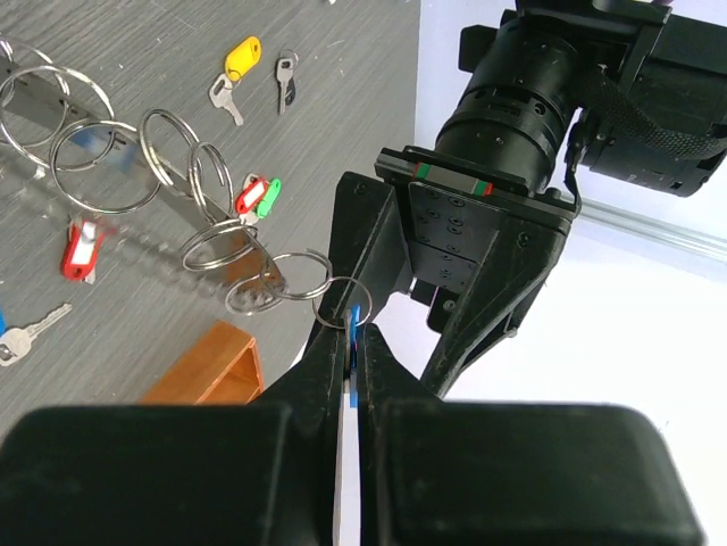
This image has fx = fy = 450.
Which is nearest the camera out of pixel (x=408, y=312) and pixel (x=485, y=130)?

pixel (x=485, y=130)

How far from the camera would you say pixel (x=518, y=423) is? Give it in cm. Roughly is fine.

3

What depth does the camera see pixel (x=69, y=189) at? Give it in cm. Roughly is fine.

28

